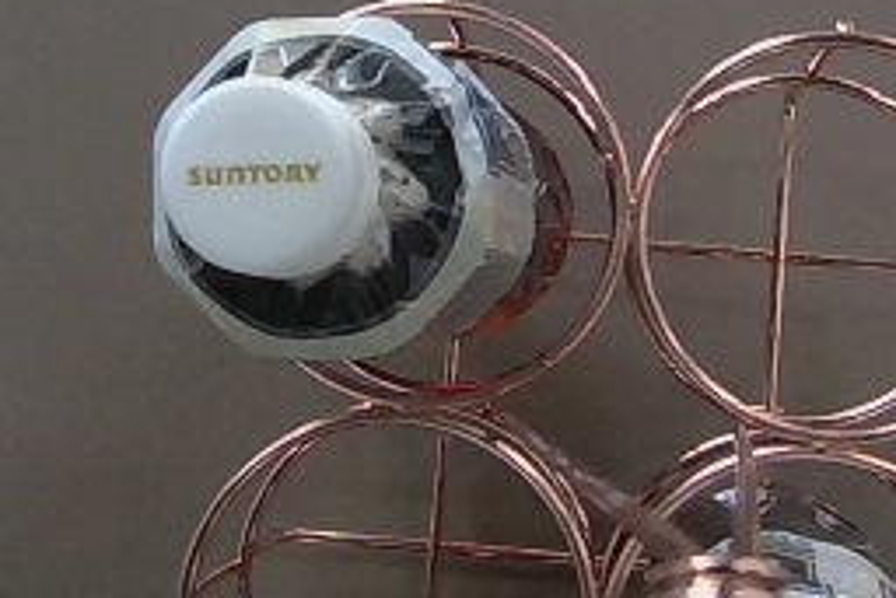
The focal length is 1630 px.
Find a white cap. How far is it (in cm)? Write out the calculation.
Position in the image: (267, 187)
Endpoints: (159, 178), (376, 178)
Span in pixels = 376 - 159 = 217 px
Actual span ≈ 3.8 cm
Distance from the camera = focal length × actual span / span in pixels = 1630 × 3.8 / 217 = 28.5 cm
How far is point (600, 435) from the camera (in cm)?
46.6
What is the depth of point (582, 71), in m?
0.487
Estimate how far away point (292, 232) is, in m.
0.278
